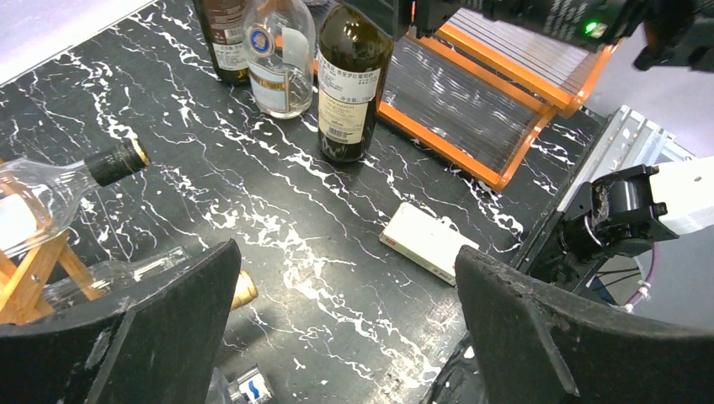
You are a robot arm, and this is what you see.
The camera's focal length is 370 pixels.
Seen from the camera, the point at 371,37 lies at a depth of 32.7 cm.
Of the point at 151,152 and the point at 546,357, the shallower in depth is the point at 546,357.
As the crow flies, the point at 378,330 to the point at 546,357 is 37.5 cm.
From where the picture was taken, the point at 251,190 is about 49.1 cm away.
